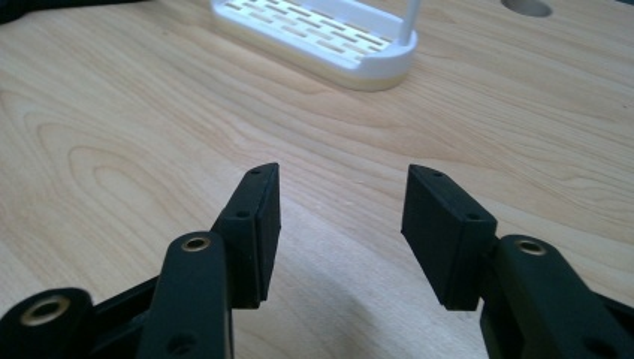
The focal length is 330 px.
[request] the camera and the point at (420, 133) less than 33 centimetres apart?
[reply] Yes
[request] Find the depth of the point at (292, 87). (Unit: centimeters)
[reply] 21.3
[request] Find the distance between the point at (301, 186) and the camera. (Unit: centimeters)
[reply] 16.2
